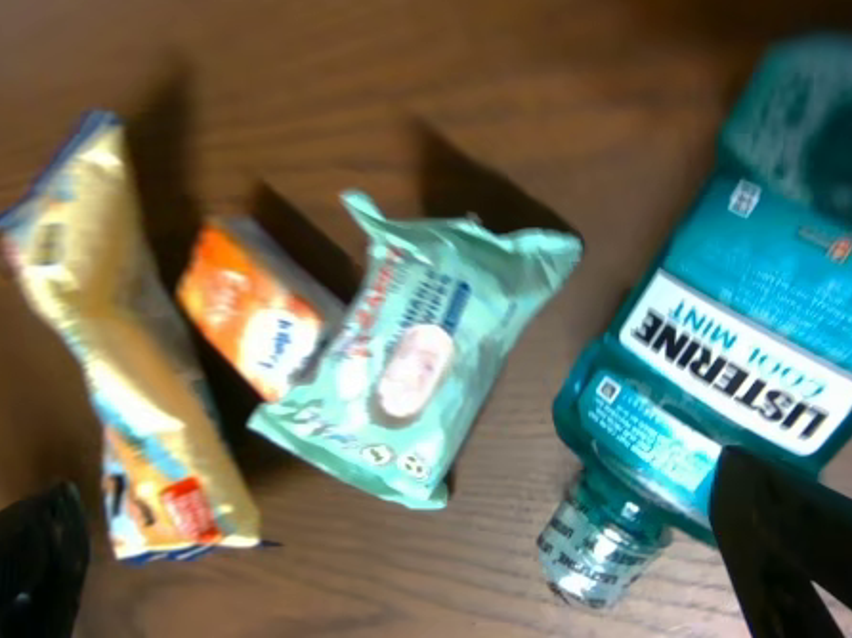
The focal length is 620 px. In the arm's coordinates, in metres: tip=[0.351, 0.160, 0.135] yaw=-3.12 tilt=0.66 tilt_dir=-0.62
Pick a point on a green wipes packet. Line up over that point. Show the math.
Green wipes packet: pixel (375, 415)
Where the gripper would land: (575, 390)
Error right in the image ~ -0.067 m
Error up in the image ~ -0.016 m
Image right, in the arm's axes = (cos(yaw), sin(yaw)) = (cos(-3.12), sin(-3.12)) = (-1.000, -0.022)
Image up, in the arm's axes = (-sin(yaw), cos(yaw)) = (0.022, -1.000)
Move = error right * image right + error up * image up = -0.067 * (-1.000, -0.022) + (-0.016) * (0.022, -1.000) = (0.067, 0.017) m
Goal = tip + move = (0.351, 0.160) + (0.067, 0.017) = (0.418, 0.177) m
Length of the move = sqrt(0.067**2 + 0.017**2) = 0.069 m
Lined up before the move (within 0.02 m)? 0.069 >= 0.02, so no
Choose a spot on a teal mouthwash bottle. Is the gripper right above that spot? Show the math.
Teal mouthwash bottle: pixel (820, 268)
Where the gripper would land: (575, 390)
Error right in the image ~ 0.061 m
Error up in the image ~ 0.039 m
Image right, in the arm's axes = (cos(yaw), sin(yaw)) = (cos(-3.12), sin(-3.12)) = (-1.000, -0.022)
Image up, in the arm's axes = (-sin(yaw), cos(yaw)) = (0.022, -1.000)
Move = error right * image right + error up * image up = 0.061 * (-1.000, -0.022) + 0.039 * (0.022, -1.000) = (-0.060, -0.040) m
Goal = tip + move = (0.351, 0.160) + (-0.060, -0.040) = (0.291, 0.120) m
Length of the move = sqrt((-0.060)**2 + (-0.040)**2) = 0.072 m
Lined up (within 0.02 m)? 0.072 >= 0.02, so no
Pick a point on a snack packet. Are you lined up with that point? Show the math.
Snack packet: pixel (260, 306)
Where the gripper would land: (575, 390)
Error right in the image ~ -0.125 m
Error up in the image ~ 0.021 m
Image right, in the arm's axes = (cos(yaw), sin(yaw)) = (cos(-3.12), sin(-3.12)) = (-1.000, -0.022)
Image up, in the arm's axes = (-sin(yaw), cos(yaw)) = (0.022, -1.000)
Move = error right * image right + error up * image up = -0.125 * (-1.000, -0.022) + 0.021 * (0.022, -1.000) = (0.125, -0.018) m
Goal = tip + move = (0.351, 0.160) + (0.125, -0.018) = (0.476, 0.142) m
Length of the move = sqrt(0.125**2 + (-0.018)**2) = 0.126 m
Lined up (within 0.02 m)? 0.126 >= 0.02, so no
